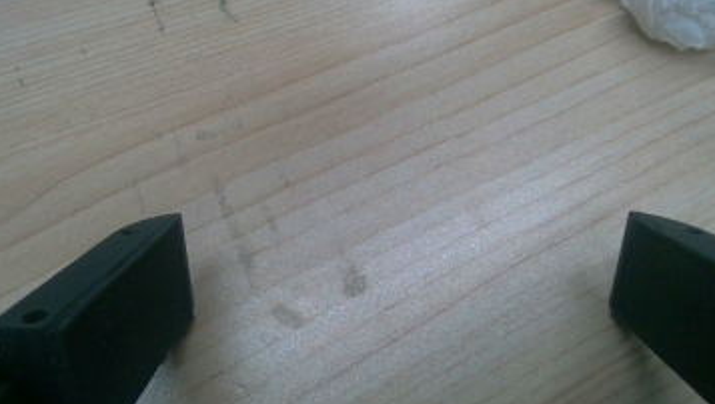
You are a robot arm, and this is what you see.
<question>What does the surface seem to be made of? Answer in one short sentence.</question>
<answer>It seems to be made of light wood, or something with a wood-grain finish.</answer>
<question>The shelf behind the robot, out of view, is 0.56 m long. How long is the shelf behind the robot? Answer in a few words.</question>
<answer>0.56 m</answer>
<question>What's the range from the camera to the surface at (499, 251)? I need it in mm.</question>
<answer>107 mm.</answer>
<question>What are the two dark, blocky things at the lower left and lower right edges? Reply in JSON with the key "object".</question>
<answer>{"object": "gripper fingers"}</answer>
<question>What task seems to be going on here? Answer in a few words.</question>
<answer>Possibly picking up a crumpled white item</answer>
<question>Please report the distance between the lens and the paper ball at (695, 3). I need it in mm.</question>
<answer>116 mm.</answer>
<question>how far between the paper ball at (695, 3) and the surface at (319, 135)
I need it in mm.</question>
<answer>107 mm.</answer>
